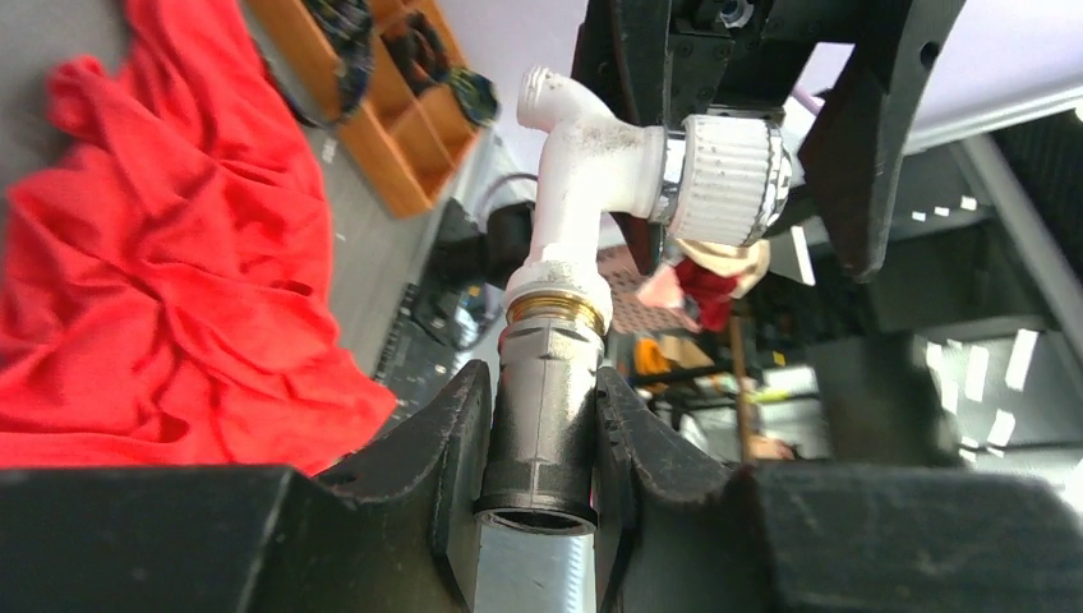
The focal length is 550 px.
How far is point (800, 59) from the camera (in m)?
0.228
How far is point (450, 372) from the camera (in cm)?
65.8
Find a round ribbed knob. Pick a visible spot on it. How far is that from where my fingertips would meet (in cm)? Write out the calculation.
Where the fingertips would meet: pixel (532, 376), depth ~ 14.9 cm
Round ribbed knob: pixel (734, 175), depth ~ 14.9 cm
Ahead = object depth - fingertip depth = 14.9 - 14.9 = 0.0 cm
Right of the fingertips ~ 5.5 cm
Down from the fingertips ~ -5.4 cm
Distance = sqrt(ahead**2 + right**2 + down**2) = sqrt(0.0**2 + 5.5**2 + (-5.4)**2) = 7.7 cm
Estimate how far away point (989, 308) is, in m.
3.683
